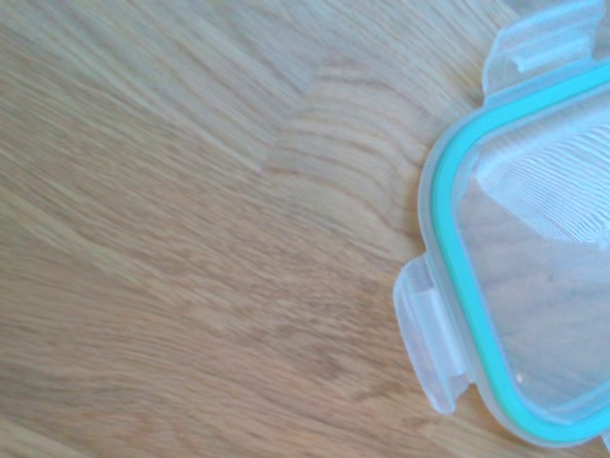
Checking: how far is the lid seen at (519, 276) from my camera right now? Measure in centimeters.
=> 21.5 cm
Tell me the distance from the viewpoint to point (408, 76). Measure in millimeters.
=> 205 mm
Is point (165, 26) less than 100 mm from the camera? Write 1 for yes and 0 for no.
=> 0
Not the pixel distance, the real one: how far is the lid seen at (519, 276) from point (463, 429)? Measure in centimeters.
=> 6.0 cm
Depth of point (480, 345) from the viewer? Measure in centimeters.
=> 20.4 cm
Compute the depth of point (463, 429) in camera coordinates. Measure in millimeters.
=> 209 mm
